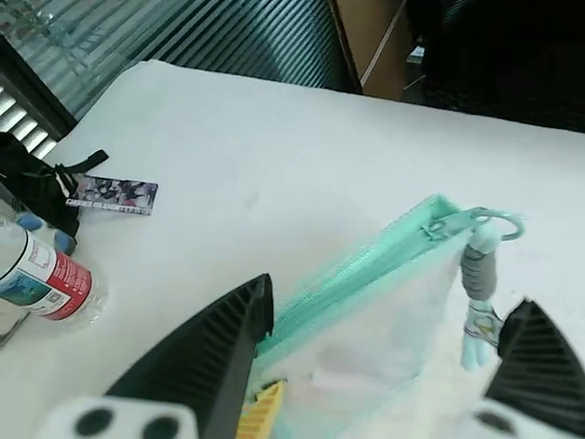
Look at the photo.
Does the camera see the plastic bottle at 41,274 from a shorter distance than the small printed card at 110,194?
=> yes
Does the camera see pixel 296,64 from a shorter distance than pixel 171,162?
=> no
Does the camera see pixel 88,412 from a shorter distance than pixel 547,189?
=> yes
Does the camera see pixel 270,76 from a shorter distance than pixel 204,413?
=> no
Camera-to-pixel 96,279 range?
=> Roughly 48.4 cm.
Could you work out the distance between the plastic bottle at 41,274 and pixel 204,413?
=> Around 37.7 cm.
